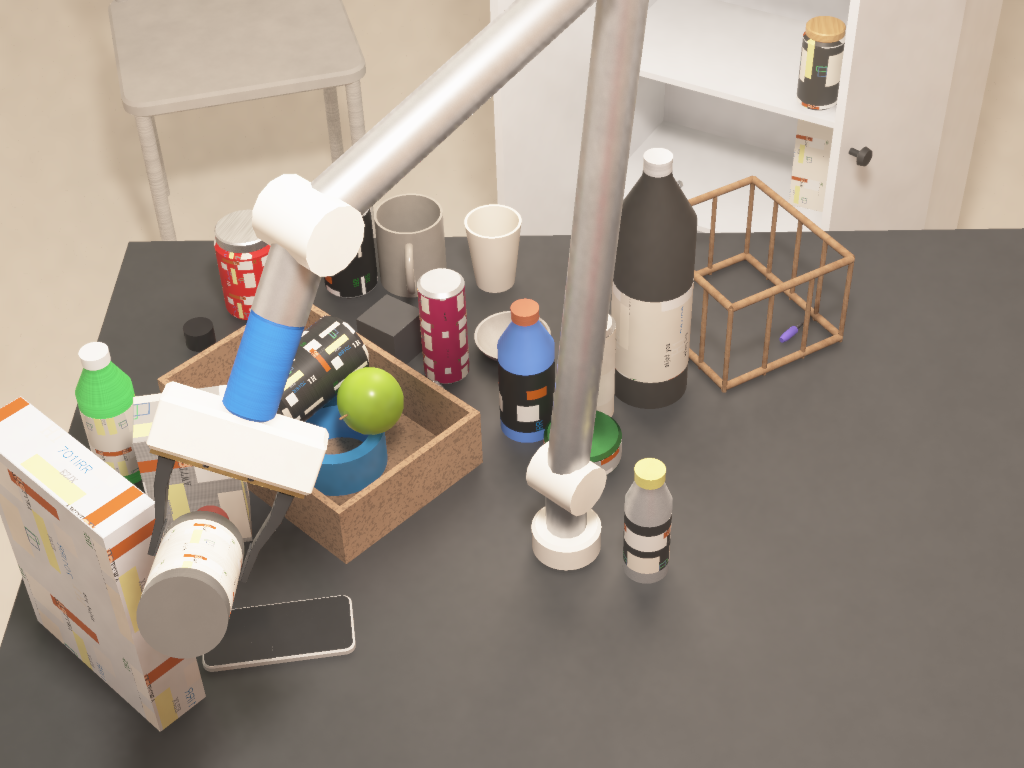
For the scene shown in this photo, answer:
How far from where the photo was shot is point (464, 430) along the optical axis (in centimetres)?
165.7

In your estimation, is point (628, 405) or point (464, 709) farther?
point (628, 405)

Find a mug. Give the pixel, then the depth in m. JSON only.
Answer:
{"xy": [408, 248], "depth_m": 1.864}

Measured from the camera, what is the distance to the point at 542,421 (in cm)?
171.9

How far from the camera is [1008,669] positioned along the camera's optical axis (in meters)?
1.49

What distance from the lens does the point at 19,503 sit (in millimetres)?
1397

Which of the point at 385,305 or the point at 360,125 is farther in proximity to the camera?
the point at 360,125

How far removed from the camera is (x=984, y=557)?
1594 mm

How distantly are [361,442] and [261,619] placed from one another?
26.6 centimetres

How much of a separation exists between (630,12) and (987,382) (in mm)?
765

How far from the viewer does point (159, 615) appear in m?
1.10

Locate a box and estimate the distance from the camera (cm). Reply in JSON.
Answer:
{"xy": [87, 559], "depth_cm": 134.1}

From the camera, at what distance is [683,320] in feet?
5.58

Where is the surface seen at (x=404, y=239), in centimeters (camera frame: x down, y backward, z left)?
(-17.3, -187.1, 12.8)

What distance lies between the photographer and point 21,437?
137.2 centimetres

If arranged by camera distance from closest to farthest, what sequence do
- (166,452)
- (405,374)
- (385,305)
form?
(166,452)
(405,374)
(385,305)

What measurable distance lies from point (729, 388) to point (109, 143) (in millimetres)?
2133

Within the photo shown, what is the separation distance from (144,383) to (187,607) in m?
0.77

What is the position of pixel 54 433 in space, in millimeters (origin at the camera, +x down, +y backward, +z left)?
(43, -1375, 401)
